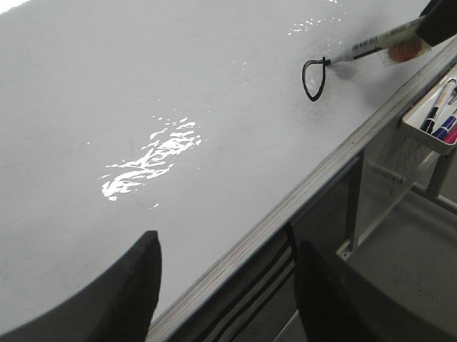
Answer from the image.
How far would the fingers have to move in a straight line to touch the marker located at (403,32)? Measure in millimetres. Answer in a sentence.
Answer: It measures 285 mm.
